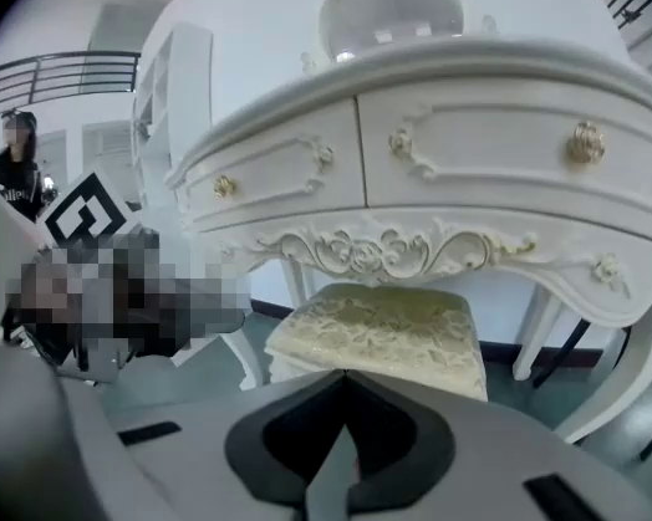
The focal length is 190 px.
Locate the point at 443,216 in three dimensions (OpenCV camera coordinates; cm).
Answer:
(10.9, -4.3, 15.6)

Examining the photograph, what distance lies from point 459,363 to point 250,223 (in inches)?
13.94

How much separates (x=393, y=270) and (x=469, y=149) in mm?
139

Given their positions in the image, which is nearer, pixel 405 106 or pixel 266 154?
pixel 405 106

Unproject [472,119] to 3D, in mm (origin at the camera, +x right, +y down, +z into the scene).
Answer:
(120, -124, 114)

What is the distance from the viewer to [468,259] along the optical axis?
0.492 ft

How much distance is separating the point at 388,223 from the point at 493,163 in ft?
0.37

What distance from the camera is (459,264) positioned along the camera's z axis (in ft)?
0.51

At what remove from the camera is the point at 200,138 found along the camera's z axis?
22.4cm

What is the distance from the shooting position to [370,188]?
0.623 feet

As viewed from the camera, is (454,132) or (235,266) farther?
(235,266)

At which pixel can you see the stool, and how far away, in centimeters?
[386,326], 27.9 centimeters

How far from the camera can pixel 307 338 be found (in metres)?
0.29

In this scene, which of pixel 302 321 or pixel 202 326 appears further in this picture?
pixel 302 321

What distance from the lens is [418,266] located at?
0.18 m

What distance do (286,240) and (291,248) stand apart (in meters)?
0.01

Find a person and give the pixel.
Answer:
(16, 159)

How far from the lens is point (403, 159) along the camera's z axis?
0.529 feet

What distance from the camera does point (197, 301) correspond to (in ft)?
0.45
